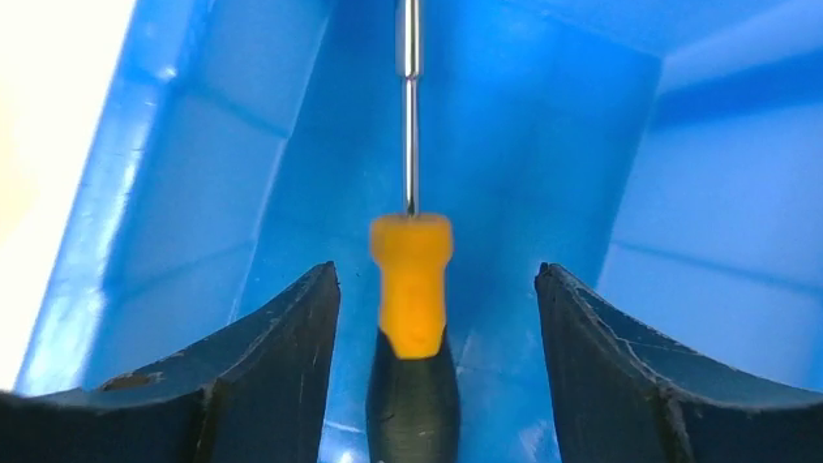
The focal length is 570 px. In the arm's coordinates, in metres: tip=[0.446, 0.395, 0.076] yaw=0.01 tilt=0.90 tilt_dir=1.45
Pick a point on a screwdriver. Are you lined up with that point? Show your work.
Screwdriver: pixel (414, 389)
Spot straight below the gripper: (428, 267)
Error right in the image ≈ -0.004 m
Error up in the image ≈ -0.036 m
Image right, in the arm's axes = (cos(yaw), sin(yaw)) = (cos(0.01), sin(0.01)) = (1.000, 0.010)
Image up, in the arm's axes = (-sin(yaw), cos(yaw)) = (-0.010, 1.000)
Move = error right × image right + error up × image up = -0.004 × (1.000, 0.010) + (-0.036) × (-0.010, 1.000) = (-0.004, -0.036) m
Target = tip + move = (0.446, 0.395) + (-0.004, -0.036) = (0.442, 0.359) m
Distance to move = √((-0.004)² + (-0.036)²) = 0.036 m
Lined up (within 0.02 m)? 0.036 ≥ 0.02, so no
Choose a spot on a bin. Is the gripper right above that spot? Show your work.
Bin: pixel (698, 52)
Spot straight below the gripper: (428, 267)
Error right in the image ≈ 0.096 m
Error up in the image ≈ 0.072 m
Image right, in the arm's axes = (cos(yaw), sin(yaw)) = (cos(0.01), sin(0.01)) = (1.000, 0.010)
Image up, in the arm's axes = (-sin(yaw), cos(yaw)) = (-0.010, 1.000)
Move = error right × image right + error up × image up = 0.096 × (1.000, 0.010) + 0.072 × (-0.010, 1.000) = (0.095, 0.073) m
Target = tip + move = (0.446, 0.395) + (0.095, 0.073) = (0.541, 0.468) m
Distance to move = √(0.095² + 0.073²) = 0.120 m
Lined up (within 0.02 m)? 0.120 ≥ 0.02, so no
